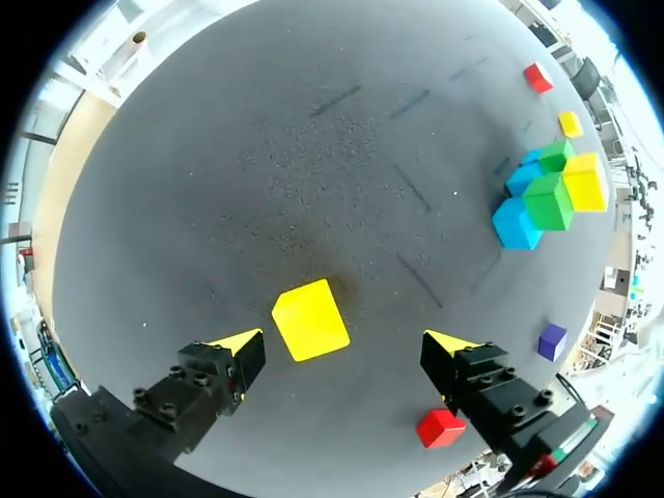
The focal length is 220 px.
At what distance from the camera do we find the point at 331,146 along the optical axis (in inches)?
4.71

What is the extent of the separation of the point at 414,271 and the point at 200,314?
143 mm

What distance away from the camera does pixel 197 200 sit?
112 millimetres

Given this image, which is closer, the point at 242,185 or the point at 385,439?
the point at 242,185

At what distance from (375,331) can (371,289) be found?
2.8cm

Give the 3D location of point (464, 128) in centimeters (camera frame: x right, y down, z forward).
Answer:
(9.4, -9.7, 12.9)

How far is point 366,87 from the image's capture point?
118 mm

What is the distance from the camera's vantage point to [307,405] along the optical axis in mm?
134

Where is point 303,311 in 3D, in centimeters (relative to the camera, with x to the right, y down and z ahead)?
(-1.8, 2.7, 9.7)

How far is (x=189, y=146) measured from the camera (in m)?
0.107

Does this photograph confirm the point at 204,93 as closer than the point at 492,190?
Yes

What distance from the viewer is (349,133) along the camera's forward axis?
0.394 feet

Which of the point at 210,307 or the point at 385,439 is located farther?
the point at 385,439

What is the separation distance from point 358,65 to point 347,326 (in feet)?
0.601

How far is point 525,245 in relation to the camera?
0.118 m

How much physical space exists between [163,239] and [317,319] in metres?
0.117

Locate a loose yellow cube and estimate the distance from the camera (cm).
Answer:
[309, 319], 9.7 cm

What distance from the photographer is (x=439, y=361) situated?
0.273 ft

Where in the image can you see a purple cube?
[552,338]
